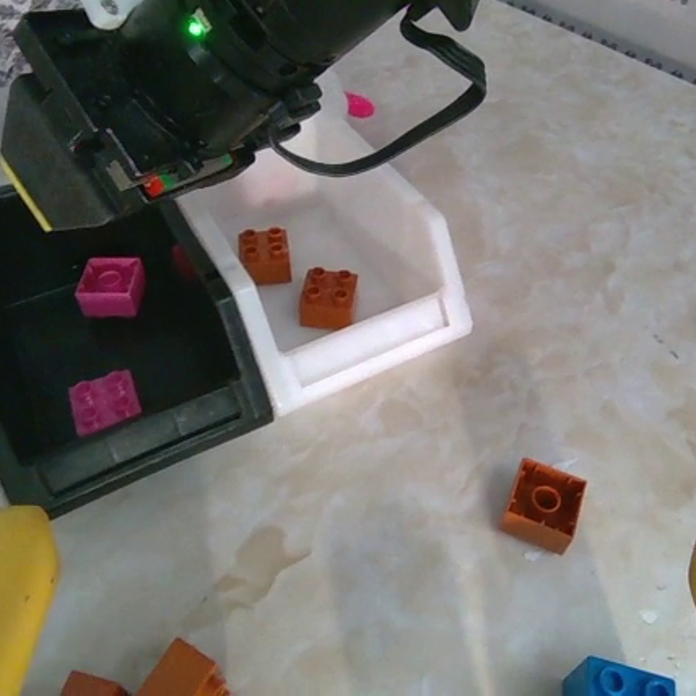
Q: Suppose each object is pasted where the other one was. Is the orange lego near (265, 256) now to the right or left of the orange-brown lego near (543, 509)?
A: Right.
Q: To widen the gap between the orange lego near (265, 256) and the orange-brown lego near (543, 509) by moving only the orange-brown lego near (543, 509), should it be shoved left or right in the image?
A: Right.
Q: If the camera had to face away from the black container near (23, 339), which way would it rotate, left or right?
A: Right.
